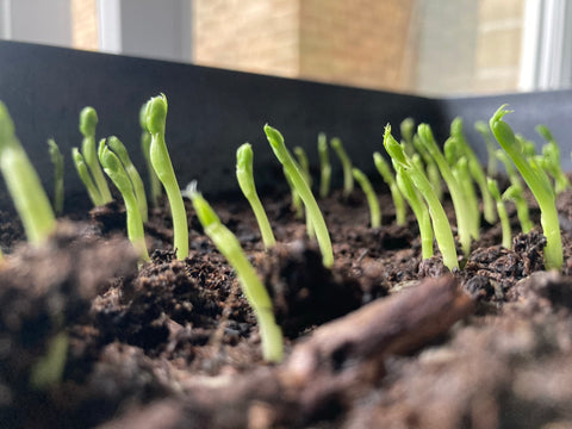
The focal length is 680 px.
What's the length of the vector from the curled shoot tip at pixel (156, 113) to the green sprout at pixel (243, 275), in cm? Approximately 5.5 cm.
please estimate depth for the green sprout at pixel (243, 275)
(in cm) 11.7 cm.
please estimate depth for the curled shoot tip at pixel (156, 113)
(in cm) Depth: 15.4 cm.
Measure how far point (63, 343) and point (507, 340) are from each other. (in cm) About 7.1 cm apart.
Measure the straight-line distance from point (58, 354) to point (427, 293). (in cm) About 6.1 cm apart.
